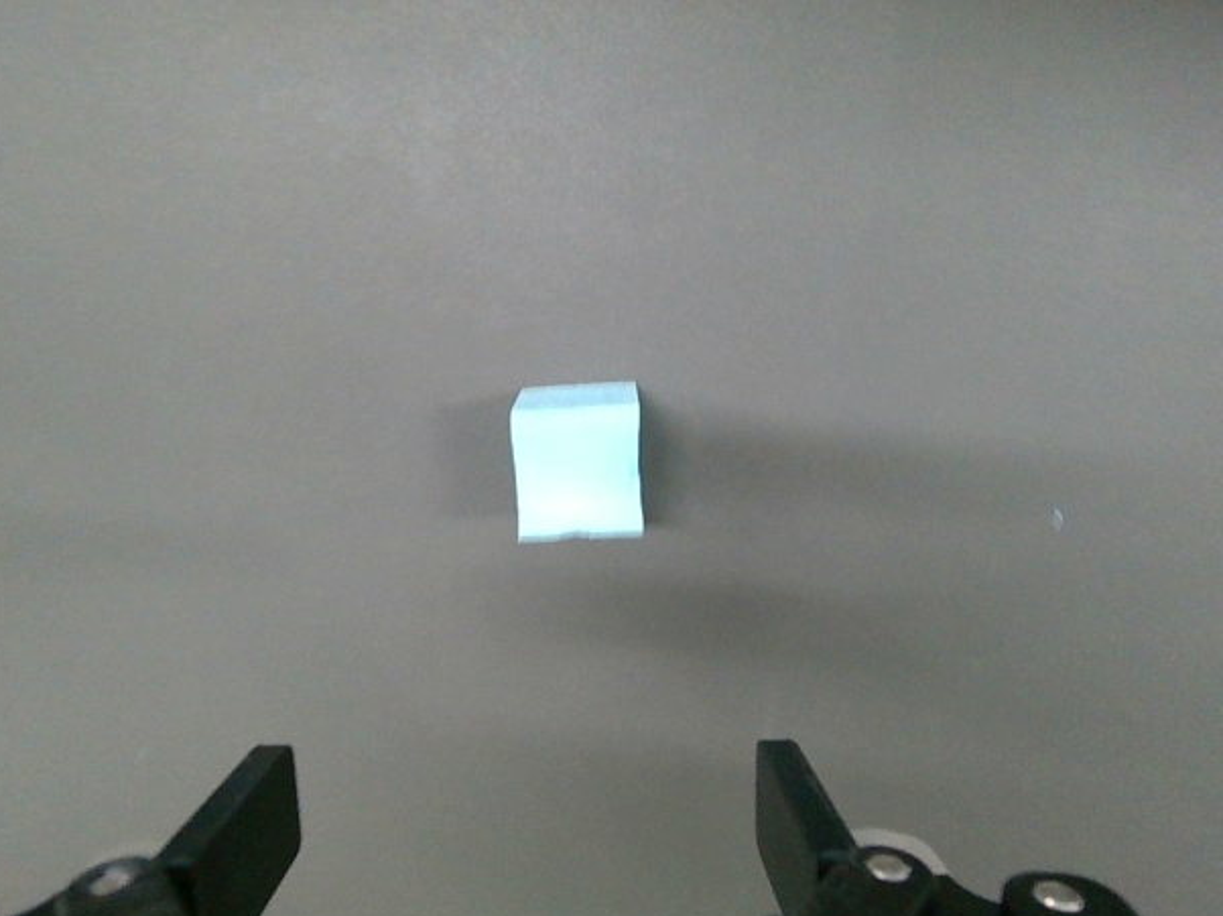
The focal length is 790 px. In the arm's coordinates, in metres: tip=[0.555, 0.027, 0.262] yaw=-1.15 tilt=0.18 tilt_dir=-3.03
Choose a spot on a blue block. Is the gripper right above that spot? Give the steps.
Blue block: pixel (580, 464)
Where the gripper would land: (584, 503)
Gap right in the picture ≈ -0.001 m
Gap up in the picture ≈ 0.019 m
Picture right, in the arm's axes = (cos(yaw), sin(yaw)) = (cos(-1.15), sin(-1.15)) = (0.408, -0.913)
Picture up, in the arm's axes = (-sin(yaw), cos(yaw)) = (0.913, 0.408)
Move = gap right × picture right + gap up × picture up = -0.001 × (0.408, -0.913) + 0.019 × (0.913, 0.408) = (0.017, 0.009) m
Target = tip + move = (0.555, 0.027) + (0.017, 0.009) = (0.572, 0.036) m
Length of the move = √(0.017² + 0.009²) = 0.019 m
Lined up (within 0.02 m)? 0.019 < 0.02, so yes
